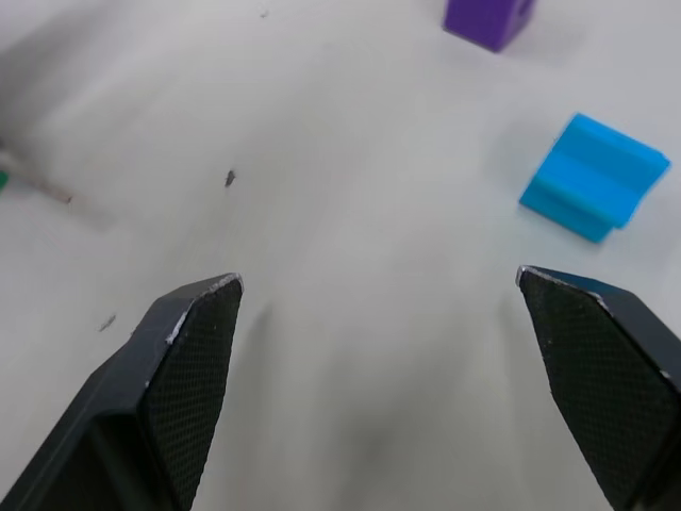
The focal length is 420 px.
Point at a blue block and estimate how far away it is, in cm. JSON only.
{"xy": [595, 192], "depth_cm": 12.4}
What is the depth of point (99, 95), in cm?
17.8
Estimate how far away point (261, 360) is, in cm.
12.1
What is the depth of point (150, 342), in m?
0.065
